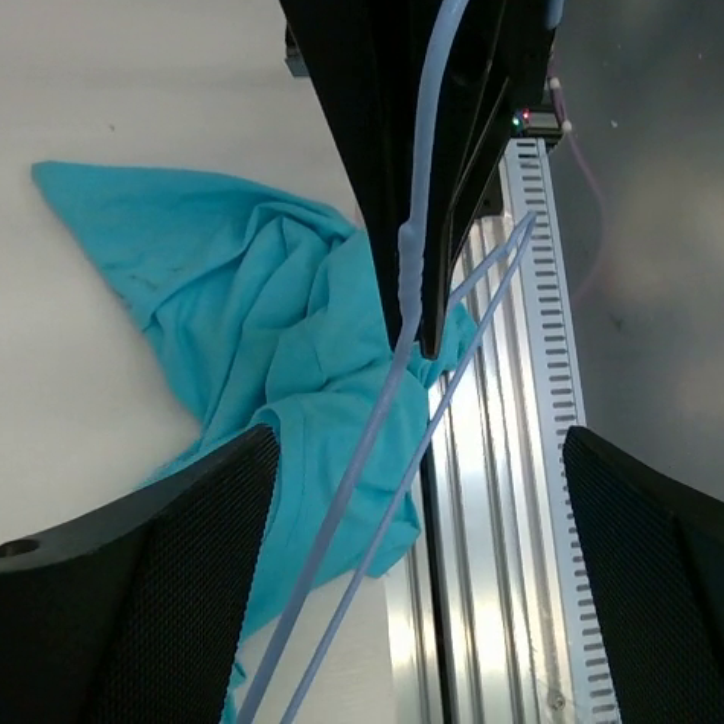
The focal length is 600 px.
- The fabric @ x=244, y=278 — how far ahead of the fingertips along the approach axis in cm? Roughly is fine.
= 24
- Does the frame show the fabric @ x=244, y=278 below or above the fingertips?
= above
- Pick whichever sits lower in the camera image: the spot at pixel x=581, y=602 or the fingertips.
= the spot at pixel x=581, y=602
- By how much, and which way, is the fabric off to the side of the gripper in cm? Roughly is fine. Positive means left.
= 13
